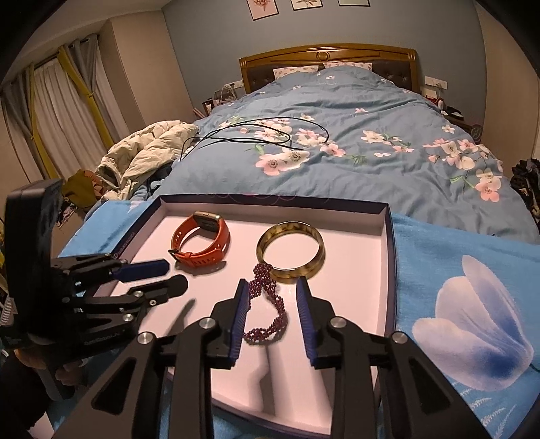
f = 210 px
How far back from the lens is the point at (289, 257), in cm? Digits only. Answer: 18.8
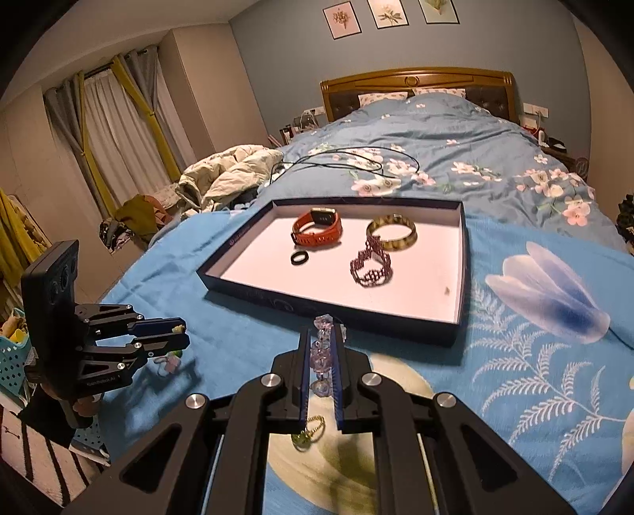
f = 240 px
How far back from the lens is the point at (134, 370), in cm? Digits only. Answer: 14.4
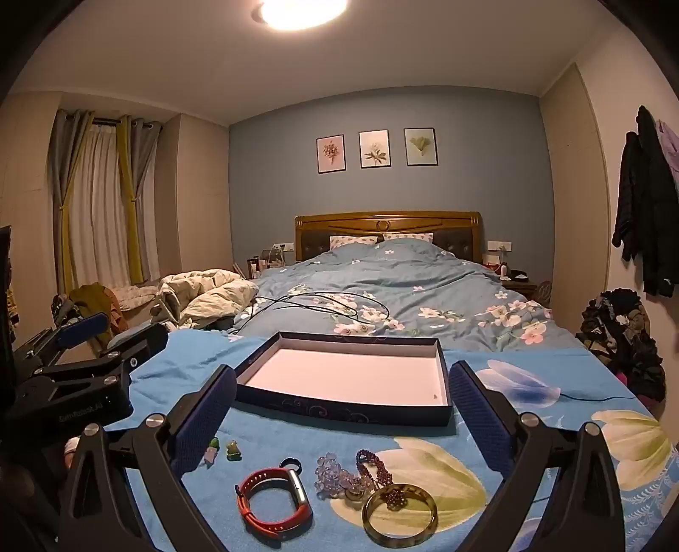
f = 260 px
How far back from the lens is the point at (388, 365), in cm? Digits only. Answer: 40.9
